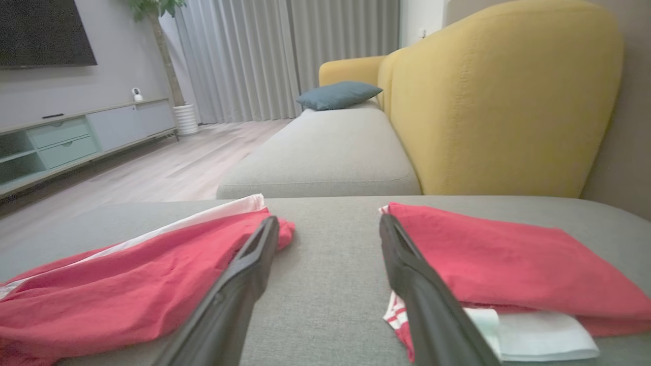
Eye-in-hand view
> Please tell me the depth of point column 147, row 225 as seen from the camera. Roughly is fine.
around 16 inches
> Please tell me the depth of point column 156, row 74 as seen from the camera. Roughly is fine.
around 120 inches
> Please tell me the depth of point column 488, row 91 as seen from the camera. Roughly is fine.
around 17 inches
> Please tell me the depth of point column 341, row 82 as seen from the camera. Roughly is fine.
around 73 inches
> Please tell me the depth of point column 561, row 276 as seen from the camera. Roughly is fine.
around 8 inches
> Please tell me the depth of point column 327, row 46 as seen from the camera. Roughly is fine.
around 131 inches
